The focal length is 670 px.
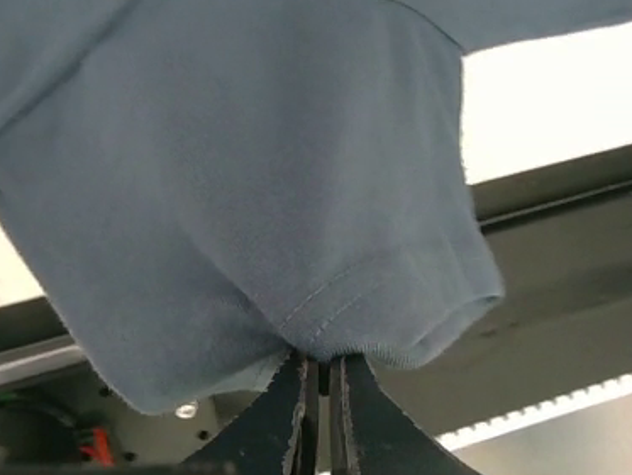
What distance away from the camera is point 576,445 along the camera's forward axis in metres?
0.411

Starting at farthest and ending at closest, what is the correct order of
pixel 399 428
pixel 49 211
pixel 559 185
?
pixel 559 185 → pixel 49 211 → pixel 399 428

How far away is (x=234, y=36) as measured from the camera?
0.932 ft

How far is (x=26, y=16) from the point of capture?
0.287m

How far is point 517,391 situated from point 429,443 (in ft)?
1.084

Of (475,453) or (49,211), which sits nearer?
(49,211)

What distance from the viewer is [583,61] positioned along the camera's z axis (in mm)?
356

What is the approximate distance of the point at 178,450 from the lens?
13.90 inches

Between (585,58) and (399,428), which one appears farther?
(585,58)

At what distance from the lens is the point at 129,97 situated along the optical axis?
0.279 metres

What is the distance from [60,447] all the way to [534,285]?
0.267 metres

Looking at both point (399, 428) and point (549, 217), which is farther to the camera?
point (549, 217)

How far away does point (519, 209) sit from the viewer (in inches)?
14.60

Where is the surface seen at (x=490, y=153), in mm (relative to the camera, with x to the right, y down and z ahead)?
(95, -45, 359)

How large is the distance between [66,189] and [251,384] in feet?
0.467

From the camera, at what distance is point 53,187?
286 millimetres

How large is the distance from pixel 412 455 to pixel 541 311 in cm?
32.5

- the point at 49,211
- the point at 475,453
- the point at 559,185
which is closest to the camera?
the point at 49,211

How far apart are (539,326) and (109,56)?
27.2 cm

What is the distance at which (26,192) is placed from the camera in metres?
0.290

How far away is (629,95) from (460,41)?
113 mm

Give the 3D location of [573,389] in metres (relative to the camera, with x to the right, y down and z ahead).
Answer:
(0.158, 0.093, 0.399)

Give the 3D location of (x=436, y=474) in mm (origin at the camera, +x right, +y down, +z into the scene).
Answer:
(14, 28, 76)
